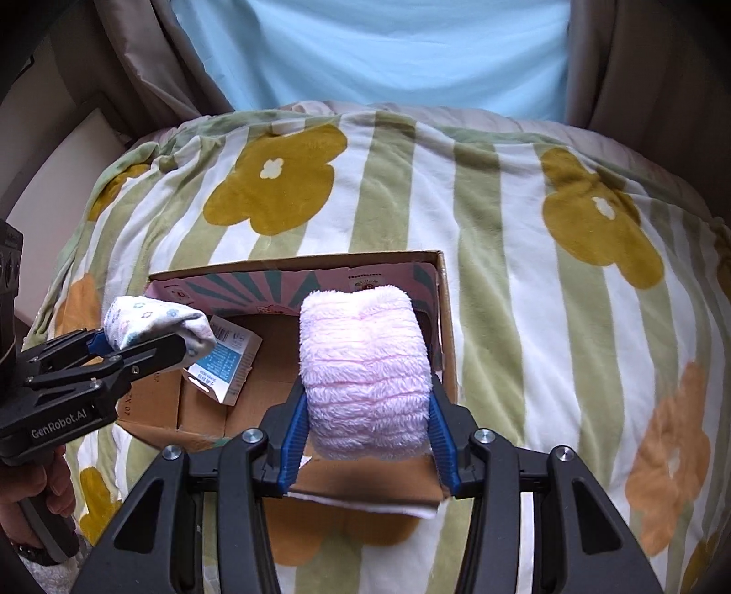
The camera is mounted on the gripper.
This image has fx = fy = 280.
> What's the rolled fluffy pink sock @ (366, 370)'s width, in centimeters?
Somewhere near 5 cm.
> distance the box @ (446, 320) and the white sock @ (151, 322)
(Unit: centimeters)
Straight line: 18 cm.
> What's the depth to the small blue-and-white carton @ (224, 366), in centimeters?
Close to 27 cm.
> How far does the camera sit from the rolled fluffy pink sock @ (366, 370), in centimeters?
10 cm.
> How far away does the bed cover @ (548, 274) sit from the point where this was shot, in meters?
About 0.29 m.
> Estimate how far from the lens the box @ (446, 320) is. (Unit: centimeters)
Its depth is about 18 cm.
